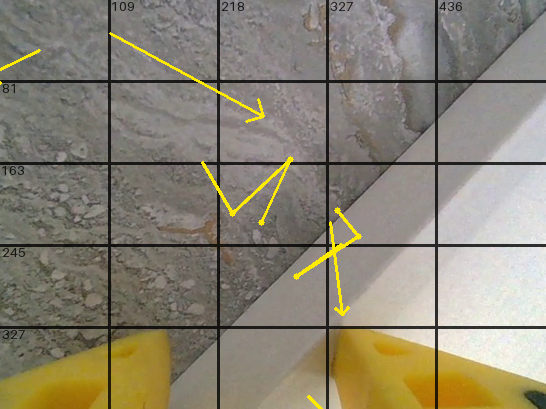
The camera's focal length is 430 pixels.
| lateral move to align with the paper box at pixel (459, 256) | right 5.0 centimeters |
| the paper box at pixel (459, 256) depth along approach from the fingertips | 1.7 centimeters |
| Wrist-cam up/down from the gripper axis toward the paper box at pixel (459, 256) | up |
